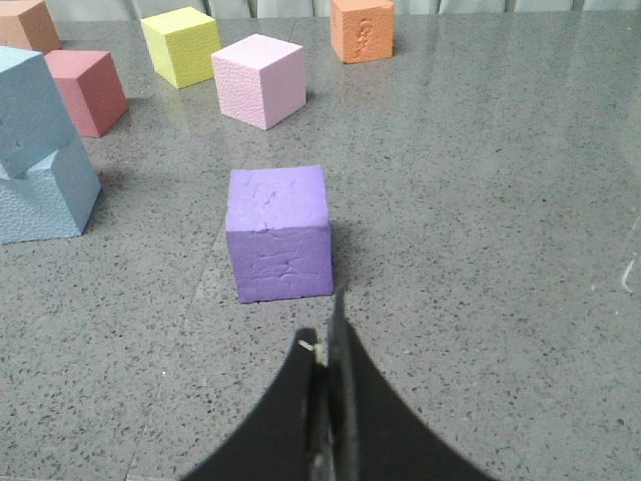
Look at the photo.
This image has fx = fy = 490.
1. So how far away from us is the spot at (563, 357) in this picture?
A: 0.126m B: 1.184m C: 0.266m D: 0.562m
C: 0.266m
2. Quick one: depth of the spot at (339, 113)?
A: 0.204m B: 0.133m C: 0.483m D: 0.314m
C: 0.483m
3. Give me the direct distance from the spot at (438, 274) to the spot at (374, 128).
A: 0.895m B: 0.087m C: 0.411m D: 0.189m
D: 0.189m
